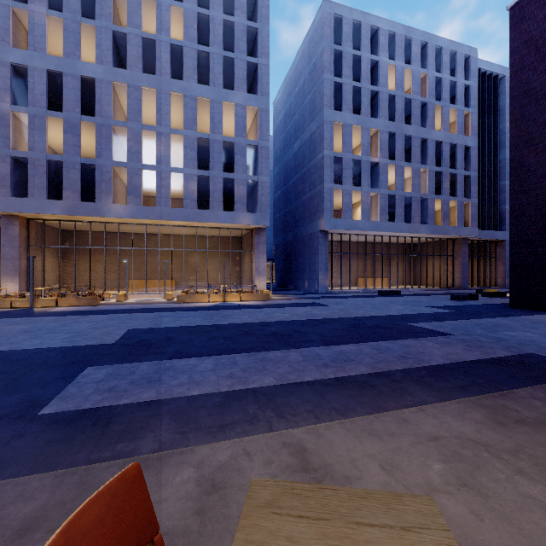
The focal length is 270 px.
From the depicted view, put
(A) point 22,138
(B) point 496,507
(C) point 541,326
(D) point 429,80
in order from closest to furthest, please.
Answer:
1. (B) point 496,507
2. (C) point 541,326
3. (A) point 22,138
4. (D) point 429,80

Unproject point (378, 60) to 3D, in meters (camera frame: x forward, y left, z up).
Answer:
(26.89, -10.38, 20.88)

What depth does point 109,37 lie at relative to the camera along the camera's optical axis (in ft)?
65.4

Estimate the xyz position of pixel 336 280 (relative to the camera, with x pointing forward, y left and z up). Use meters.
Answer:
(34.25, -7.97, -0.91)

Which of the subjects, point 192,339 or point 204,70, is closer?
point 192,339

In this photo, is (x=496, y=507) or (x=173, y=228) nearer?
(x=496, y=507)

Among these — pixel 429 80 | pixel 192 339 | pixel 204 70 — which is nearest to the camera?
pixel 192 339

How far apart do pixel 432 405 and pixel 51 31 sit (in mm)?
31670

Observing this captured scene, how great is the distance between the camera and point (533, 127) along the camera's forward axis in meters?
14.3

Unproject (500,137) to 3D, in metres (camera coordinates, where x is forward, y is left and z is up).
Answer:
(33.81, -28.16, 16.75)

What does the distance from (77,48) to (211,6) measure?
10833mm

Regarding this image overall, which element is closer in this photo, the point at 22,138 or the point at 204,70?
the point at 22,138

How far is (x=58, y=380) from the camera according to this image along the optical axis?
16.3ft

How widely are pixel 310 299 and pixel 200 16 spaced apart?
24.5 metres

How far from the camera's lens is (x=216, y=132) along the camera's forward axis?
2216cm

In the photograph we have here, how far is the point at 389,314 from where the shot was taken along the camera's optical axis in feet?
42.2

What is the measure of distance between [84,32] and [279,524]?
99.9 ft

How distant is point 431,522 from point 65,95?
88.9ft

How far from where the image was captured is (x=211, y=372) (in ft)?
17.6

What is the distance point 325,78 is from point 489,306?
23.2 m

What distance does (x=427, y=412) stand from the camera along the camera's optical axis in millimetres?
3031

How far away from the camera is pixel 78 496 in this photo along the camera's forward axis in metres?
1.90

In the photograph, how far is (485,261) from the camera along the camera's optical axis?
33594 millimetres
